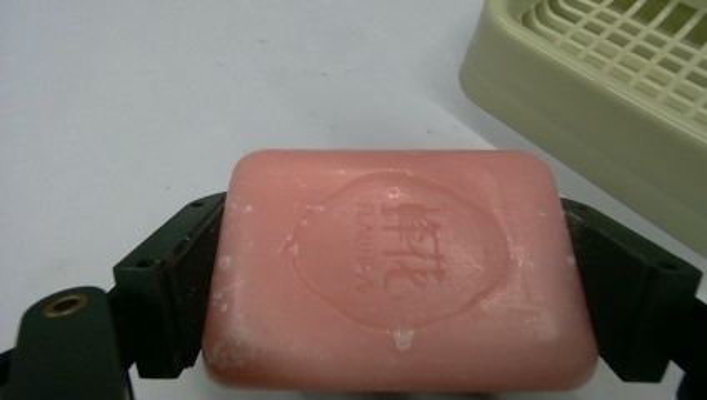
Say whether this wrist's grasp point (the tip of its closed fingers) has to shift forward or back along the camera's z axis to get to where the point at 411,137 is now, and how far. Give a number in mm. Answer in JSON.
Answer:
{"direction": "forward", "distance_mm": 26}

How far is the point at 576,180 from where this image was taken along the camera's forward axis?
127 millimetres

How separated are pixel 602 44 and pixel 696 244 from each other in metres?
0.077

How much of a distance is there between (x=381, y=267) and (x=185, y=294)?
0.122 feet

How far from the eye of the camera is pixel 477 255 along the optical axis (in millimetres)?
70

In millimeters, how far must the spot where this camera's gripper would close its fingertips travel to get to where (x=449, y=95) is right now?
68

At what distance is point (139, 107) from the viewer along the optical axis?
152mm

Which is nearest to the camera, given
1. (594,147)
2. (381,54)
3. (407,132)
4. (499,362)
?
(499,362)

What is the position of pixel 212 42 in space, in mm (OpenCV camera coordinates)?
(-66, -74, 169)

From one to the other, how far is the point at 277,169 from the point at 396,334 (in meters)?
0.042

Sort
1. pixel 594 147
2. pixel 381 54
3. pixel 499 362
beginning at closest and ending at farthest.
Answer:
pixel 499 362 → pixel 594 147 → pixel 381 54

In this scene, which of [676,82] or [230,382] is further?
[676,82]

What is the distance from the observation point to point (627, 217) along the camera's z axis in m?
0.120

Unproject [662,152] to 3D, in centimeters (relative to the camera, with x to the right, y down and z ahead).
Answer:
(8.9, -1.4, 10.3)

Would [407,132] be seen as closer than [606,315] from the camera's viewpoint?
No

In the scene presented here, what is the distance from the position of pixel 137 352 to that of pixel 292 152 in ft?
0.164

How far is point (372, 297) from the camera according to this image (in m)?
0.067

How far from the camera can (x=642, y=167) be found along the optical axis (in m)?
0.110

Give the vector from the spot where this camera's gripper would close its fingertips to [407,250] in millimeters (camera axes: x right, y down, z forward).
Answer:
(2, 3, -41)

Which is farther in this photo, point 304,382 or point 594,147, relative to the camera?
point 594,147

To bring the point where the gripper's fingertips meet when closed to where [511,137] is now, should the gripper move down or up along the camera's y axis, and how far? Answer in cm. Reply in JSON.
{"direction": "up", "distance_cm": 3.0}

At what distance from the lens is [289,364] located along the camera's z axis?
0.063 m

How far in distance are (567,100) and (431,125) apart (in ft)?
0.152

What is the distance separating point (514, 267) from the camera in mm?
70

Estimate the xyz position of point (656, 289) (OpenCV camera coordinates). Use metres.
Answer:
(0.052, 0.015, 0.061)

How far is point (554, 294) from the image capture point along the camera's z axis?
2.68 inches
